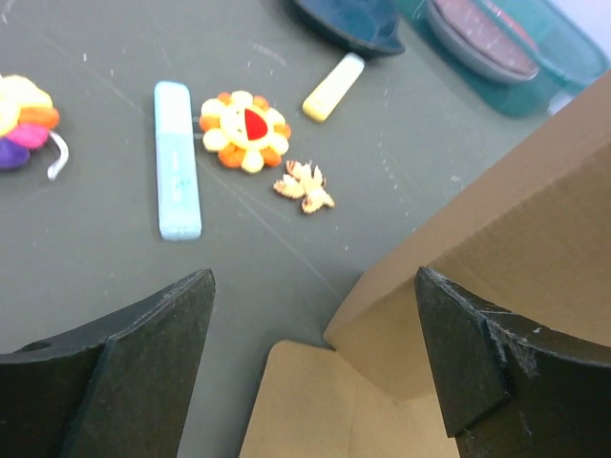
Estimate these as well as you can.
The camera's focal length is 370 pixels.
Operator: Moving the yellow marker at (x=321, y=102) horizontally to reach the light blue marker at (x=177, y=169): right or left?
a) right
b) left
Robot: b)
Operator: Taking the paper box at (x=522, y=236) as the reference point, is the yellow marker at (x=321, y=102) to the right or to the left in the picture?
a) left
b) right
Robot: a)
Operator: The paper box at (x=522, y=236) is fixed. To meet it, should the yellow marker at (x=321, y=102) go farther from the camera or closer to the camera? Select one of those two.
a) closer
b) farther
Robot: a)
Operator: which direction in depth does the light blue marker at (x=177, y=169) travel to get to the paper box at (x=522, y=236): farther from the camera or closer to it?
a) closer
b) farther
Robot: a)
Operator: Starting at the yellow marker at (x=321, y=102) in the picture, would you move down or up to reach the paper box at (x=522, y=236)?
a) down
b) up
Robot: a)
